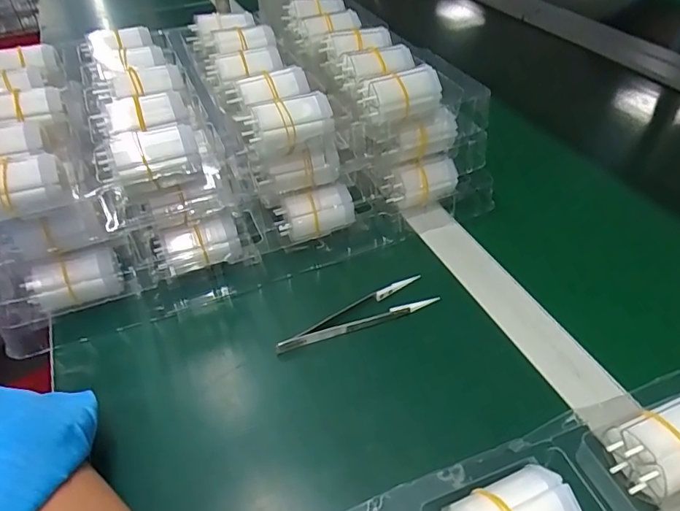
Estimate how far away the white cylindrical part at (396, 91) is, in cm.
38.9
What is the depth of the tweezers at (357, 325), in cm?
36.2
